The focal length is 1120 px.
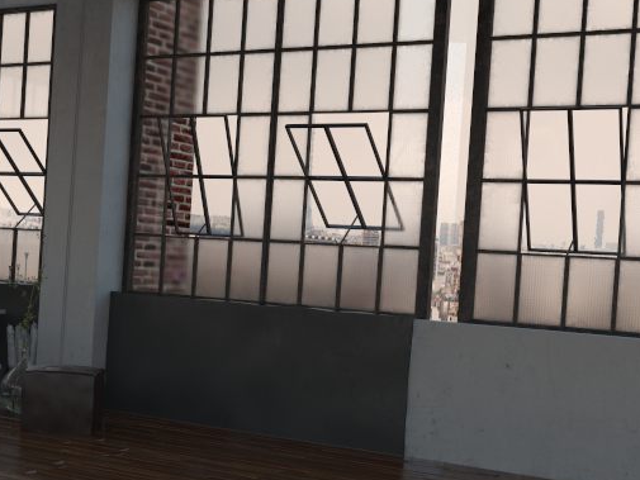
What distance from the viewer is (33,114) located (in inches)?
362

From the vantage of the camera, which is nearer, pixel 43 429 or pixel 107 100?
pixel 43 429

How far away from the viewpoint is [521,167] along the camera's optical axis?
7.08 metres

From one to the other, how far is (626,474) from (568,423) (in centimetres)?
44

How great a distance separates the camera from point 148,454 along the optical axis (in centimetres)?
666

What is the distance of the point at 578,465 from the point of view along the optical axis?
664 centimetres

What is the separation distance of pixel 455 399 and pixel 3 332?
13.0ft

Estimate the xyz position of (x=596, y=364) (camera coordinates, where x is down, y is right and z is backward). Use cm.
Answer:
(73, 163, -663)

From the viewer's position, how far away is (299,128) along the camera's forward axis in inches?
297

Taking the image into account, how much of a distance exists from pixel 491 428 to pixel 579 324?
84cm

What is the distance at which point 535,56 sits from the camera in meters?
7.08

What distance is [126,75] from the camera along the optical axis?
857 cm

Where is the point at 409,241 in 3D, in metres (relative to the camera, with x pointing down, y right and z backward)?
(0.01, 0.59, -7.44)

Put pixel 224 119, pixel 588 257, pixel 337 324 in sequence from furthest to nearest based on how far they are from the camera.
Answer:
pixel 224 119 > pixel 337 324 > pixel 588 257

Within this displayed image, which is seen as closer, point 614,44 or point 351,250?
point 614,44

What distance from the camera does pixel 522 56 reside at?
23.4 ft

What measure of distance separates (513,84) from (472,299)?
138 centimetres

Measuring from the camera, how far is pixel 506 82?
7166mm

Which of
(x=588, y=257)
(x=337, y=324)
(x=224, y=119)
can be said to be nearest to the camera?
(x=588, y=257)

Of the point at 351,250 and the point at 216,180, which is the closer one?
the point at 351,250

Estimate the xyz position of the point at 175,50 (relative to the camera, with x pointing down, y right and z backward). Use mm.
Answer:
(-1423, -1085, -8485)

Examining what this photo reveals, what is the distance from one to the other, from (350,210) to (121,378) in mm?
2169

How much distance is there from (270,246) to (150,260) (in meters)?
1.09
